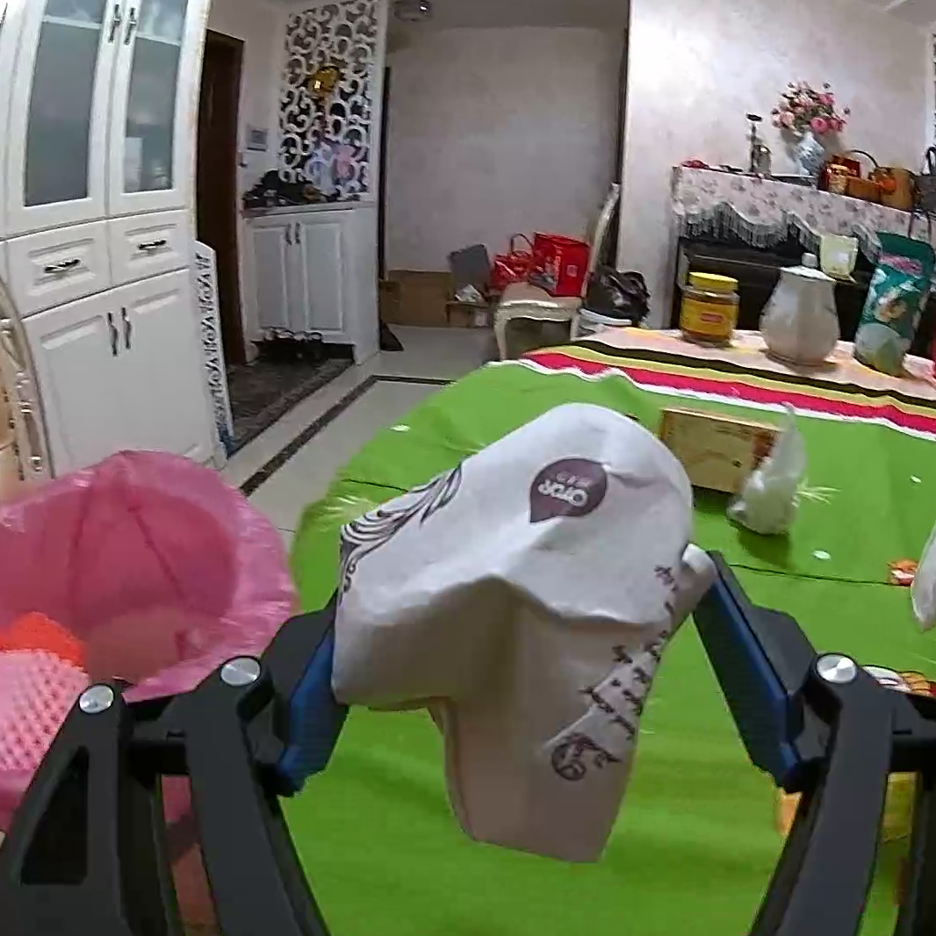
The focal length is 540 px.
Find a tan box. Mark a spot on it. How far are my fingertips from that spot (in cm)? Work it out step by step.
Where the fingertips would meet: pixel (539, 570), depth: about 13.1 cm
Tan box: pixel (719, 450), depth: about 37.4 cm
Forward = object depth - fingertip depth = 37.4 - 13.1 = 24.3 cm
Right of the fingertips: about 12.9 cm
Down from the fingertips: about -2.0 cm
Total distance = sqrt(forward^2 + right^2 + down^2) = sqrt(24.3^2 + 12.9^2 + (-2.0)^2) = 27.6 cm
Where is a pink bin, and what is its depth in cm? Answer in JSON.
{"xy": [144, 553], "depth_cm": 28.8}
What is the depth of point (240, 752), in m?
0.055
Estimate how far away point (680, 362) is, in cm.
71.8
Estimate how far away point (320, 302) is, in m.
3.018
